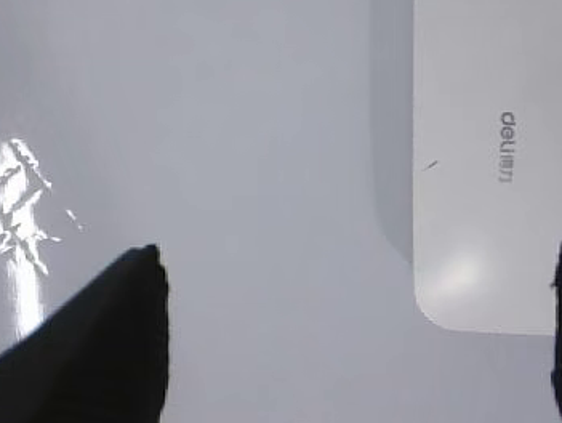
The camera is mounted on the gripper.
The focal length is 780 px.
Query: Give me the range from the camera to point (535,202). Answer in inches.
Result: 9.6 in.
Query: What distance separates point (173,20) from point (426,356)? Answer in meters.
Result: 0.158 m.
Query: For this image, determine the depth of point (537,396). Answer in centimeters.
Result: 29.3 cm.
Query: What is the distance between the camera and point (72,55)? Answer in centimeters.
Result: 30.8 cm.
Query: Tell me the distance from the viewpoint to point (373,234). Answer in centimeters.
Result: 29.5 cm.
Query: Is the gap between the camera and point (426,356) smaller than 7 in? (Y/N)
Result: N.
